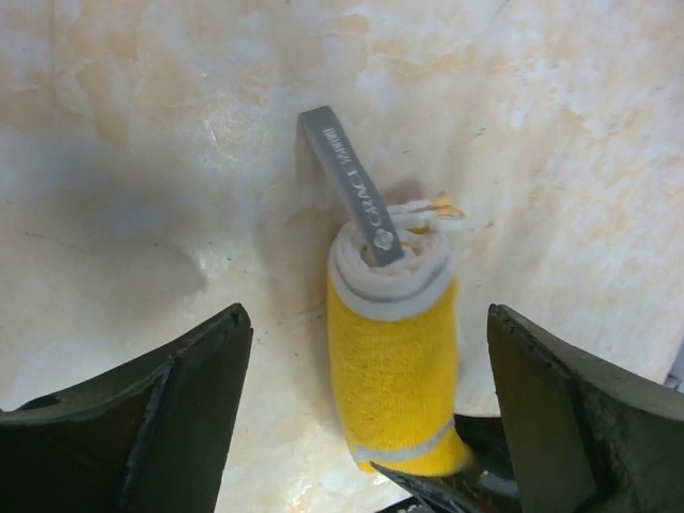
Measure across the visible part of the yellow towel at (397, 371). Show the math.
Real span ≈ 10.7 cm
Edges: (393, 207), (401, 471)
Span in pixels = √((401 - 393)² + (471 - 207)²) = 264 px
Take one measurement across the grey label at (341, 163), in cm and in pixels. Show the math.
Real span ≈ 6.0 cm
Edges: (313, 110), (394, 260)
Span in pixels = √((394 - 313)² + (260 - 110)²) = 170 px
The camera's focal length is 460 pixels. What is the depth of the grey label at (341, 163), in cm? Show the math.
Depth = focal length · real span / span in pixels = 460 · 6.0 / 170 = 16.2 cm
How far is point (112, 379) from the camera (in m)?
0.09
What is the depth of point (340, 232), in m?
0.17
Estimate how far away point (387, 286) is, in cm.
15.4
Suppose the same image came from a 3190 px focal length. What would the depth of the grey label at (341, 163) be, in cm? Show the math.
Depth = focal length · real span / span in pixels = 3190 · 6.0 / 170 = 112.6 cm
